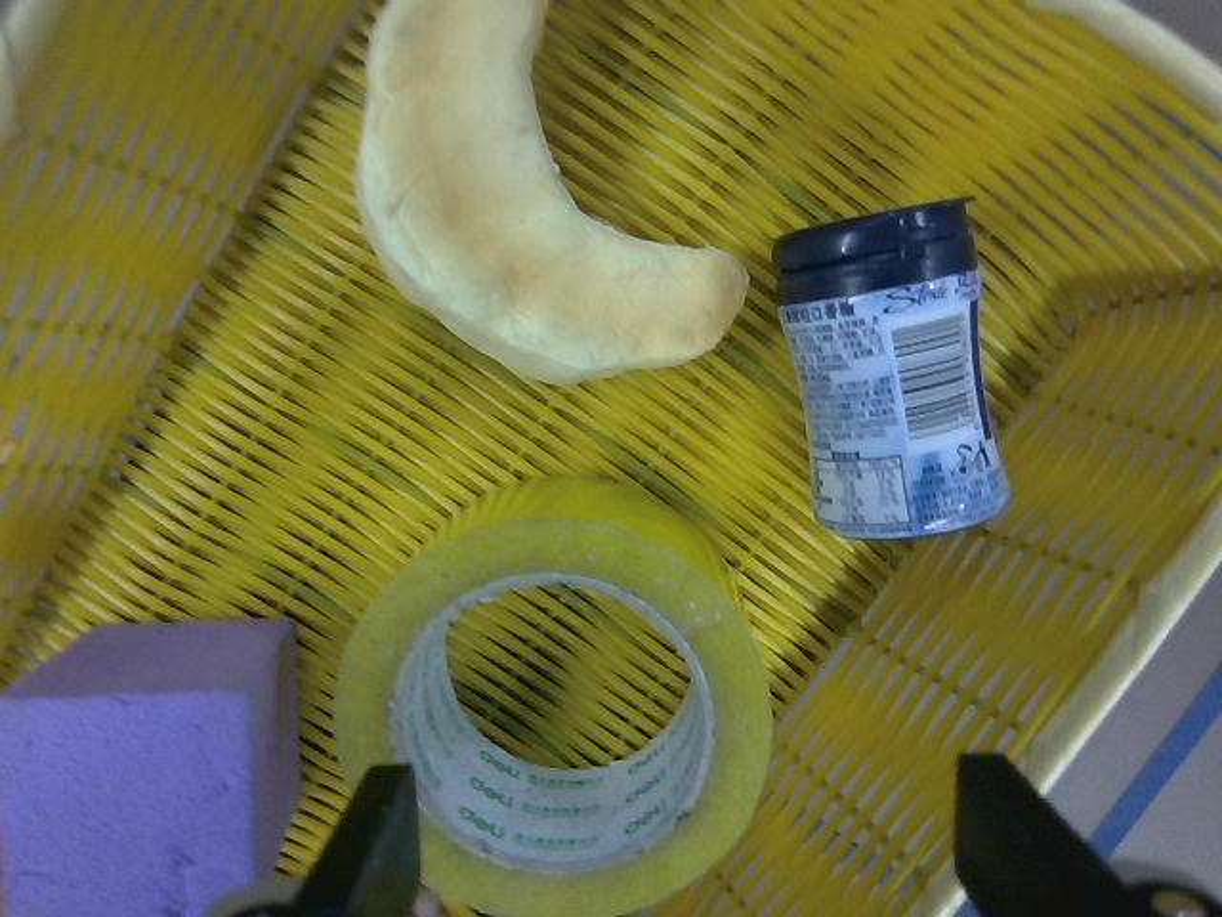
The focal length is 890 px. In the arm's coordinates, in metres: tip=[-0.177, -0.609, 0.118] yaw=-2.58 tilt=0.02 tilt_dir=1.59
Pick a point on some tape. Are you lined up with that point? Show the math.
Tape: at (524, 839)
Going straight down, the gripper lands at: (661, 609)
Error right in the image ~ -0.039 m
Error up in the image ~ -0.051 m
Image right, in the arm's axes = (cos(yaw), sin(yaw)) = (cos(-2.58), sin(-2.58)) = (-0.846, -0.533)
Image up, in the arm's axes = (-sin(yaw), cos(yaw)) = (0.533, -0.846)
Move = error right * image right + error up * image up = -0.039 * (-0.846, -0.533) + (-0.051) * (0.533, -0.846) = (0.006, 0.064) m
Goal = tip + move = (-0.177, -0.609) + (0.006, 0.064) = (-0.171, -0.545) m
Distance to move = sqrt(0.006**2 + 0.064**2) = 0.064 m
Lined up (within 0.02 m)? 0.064 >= 0.02, so no
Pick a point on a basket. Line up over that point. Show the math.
Basket: at (239, 430)
Going straight down, the gripper lands at: (661, 609)
Error right in the image ~ -0.123 m
Error up in the image ~ 0.058 m
Image right, in the arm's axes = (cos(yaw), sin(yaw)) = (cos(-2.58), sin(-2.58)) = (-0.846, -0.533)
Image up, in the arm's axes = (-sin(yaw), cos(yaw)) = (0.533, -0.846)
Move = error right * image right + error up * image up = -0.123 * (-0.846, -0.533) + 0.058 * (0.533, -0.846) = (0.135, 0.016) m
Goal = tip + move = (-0.177, -0.609) + (0.135, 0.016) = (-0.042, -0.593) m
Distance to move = sqrt(0.135**2 + 0.016**2) = 0.136 m
Already lined up (within 0.02 m)? 0.136 >= 0.02, so no
